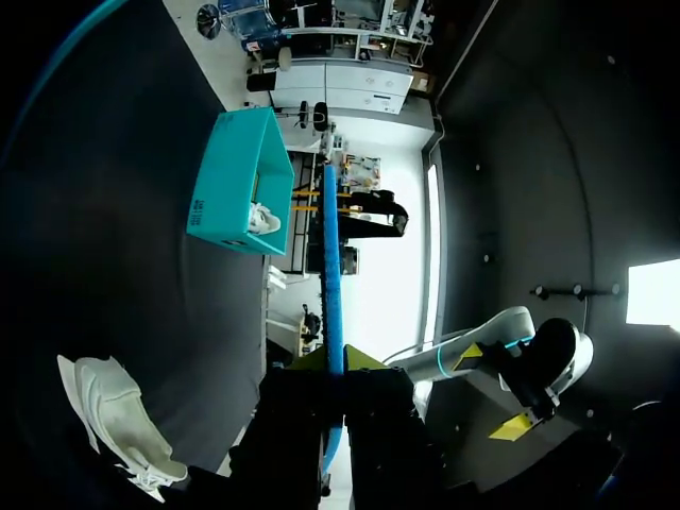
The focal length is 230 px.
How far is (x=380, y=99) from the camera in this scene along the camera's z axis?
250.5 cm

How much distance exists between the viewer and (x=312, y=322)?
3.05 m

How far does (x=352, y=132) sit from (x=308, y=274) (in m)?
2.37

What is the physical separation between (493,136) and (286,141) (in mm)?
2992

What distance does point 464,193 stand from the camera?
301.8 centimetres

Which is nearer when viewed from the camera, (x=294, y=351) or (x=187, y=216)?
(x=187, y=216)

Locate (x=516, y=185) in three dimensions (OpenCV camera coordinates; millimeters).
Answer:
(2296, -967, 2086)

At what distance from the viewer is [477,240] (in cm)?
293.7

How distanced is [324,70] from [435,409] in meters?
5.04

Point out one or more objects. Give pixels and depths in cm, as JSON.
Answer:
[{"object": "insole", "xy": [332, 244], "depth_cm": 8.0}]

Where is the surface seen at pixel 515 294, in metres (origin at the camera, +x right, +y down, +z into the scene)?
(2.205, 0.425, 2.123)

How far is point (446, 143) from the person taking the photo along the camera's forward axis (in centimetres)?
309.5

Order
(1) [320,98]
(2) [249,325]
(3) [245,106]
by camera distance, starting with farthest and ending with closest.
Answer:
(1) [320,98] > (3) [245,106] > (2) [249,325]

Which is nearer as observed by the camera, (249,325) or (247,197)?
(247,197)

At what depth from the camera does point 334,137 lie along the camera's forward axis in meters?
3.30

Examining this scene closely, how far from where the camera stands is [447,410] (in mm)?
2737

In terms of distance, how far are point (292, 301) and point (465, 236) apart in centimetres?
276.0

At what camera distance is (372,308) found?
323.8 cm
